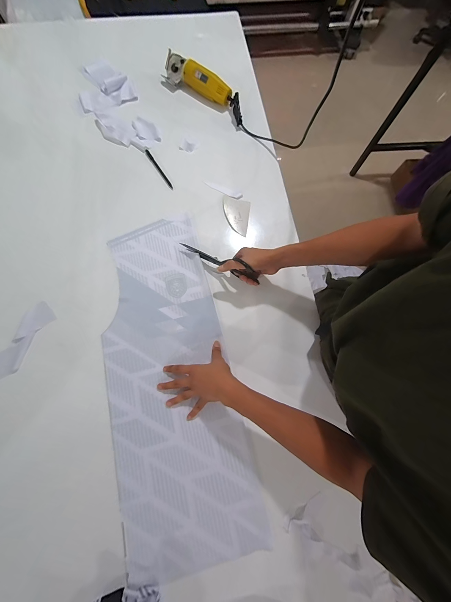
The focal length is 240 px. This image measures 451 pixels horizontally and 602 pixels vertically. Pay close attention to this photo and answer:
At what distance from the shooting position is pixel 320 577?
1.470 feet

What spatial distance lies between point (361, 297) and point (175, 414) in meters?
0.43

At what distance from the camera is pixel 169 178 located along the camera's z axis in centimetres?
70.0

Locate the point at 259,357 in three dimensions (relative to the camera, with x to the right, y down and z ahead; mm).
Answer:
(80, 134, 559)

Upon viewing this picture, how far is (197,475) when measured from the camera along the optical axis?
48.3cm

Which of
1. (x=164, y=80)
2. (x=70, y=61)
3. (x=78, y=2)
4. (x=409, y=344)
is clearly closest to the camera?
(x=409, y=344)

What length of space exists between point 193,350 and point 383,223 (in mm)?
448

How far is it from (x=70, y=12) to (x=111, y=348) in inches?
54.25

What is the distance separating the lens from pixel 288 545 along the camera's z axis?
45.5 centimetres

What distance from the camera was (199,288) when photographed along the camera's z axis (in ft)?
1.98

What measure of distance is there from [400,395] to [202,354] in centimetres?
38.5

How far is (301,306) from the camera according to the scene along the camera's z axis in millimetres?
603

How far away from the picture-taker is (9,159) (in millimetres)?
1306

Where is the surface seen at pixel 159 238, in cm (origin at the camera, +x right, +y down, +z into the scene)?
(-17.7, -16.8, 64.0)

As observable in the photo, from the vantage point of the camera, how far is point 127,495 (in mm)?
466

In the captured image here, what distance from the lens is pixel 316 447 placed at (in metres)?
0.36

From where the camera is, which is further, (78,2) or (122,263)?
(78,2)

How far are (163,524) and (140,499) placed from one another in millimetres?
64

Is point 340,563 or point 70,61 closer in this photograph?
point 340,563

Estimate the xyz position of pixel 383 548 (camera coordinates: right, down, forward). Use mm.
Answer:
(179, 281, 269)

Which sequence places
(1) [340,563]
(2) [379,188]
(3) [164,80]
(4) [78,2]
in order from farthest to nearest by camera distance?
(2) [379,188] → (4) [78,2] → (3) [164,80] → (1) [340,563]

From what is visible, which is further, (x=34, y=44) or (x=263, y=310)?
(x=34, y=44)

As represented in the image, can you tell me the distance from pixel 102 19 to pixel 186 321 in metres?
1.29
